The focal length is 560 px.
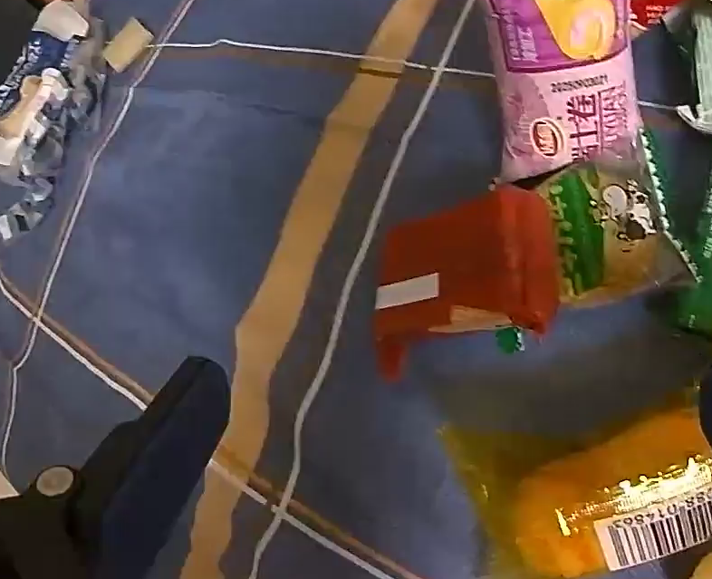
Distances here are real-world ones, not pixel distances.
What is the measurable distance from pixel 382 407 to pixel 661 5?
0.650 feet

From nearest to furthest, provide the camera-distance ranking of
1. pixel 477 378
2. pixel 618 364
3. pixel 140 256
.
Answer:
pixel 618 364 → pixel 477 378 → pixel 140 256

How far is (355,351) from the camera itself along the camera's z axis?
0.756 feet

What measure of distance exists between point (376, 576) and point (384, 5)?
0.282 meters

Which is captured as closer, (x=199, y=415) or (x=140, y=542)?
(x=140, y=542)

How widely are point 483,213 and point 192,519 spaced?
0.646 ft

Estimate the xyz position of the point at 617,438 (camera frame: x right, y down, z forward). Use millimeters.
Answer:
(73, 46, 145)

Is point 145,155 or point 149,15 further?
point 149,15

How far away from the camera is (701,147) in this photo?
7.22 inches

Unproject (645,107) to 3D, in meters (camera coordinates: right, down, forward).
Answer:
(0.119, -0.074, 0.199)

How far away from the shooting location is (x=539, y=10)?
0.473ft

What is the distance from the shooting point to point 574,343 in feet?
0.625

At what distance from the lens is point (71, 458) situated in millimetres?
296

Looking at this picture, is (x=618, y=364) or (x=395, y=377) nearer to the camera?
(x=618, y=364)

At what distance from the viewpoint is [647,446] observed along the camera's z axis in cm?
13.7

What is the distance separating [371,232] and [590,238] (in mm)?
99

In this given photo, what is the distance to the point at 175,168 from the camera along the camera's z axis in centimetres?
31.6

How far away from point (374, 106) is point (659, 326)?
0.549 ft

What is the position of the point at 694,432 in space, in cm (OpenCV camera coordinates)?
(9.1, 4.4, 13.2)

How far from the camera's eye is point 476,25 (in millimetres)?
249

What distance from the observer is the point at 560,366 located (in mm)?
191

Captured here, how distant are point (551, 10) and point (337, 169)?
0.137m

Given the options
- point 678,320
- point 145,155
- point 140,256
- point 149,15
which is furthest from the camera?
point 149,15
